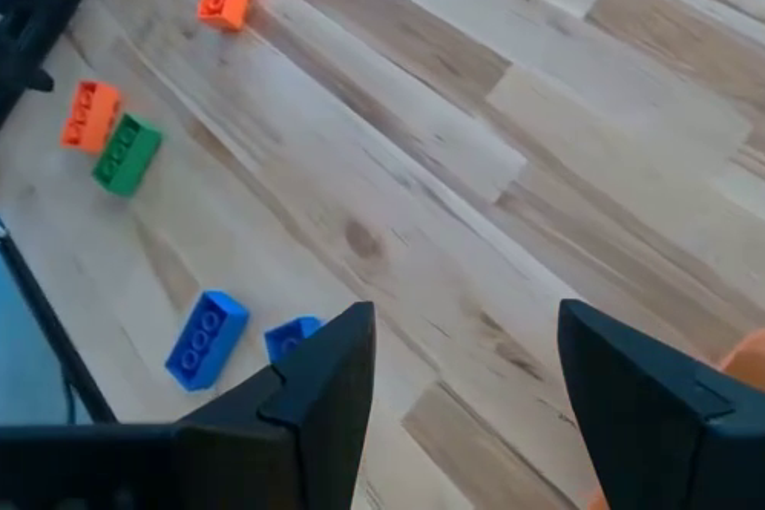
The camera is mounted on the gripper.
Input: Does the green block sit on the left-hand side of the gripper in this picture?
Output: yes
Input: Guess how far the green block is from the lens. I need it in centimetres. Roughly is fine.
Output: roughly 42 cm
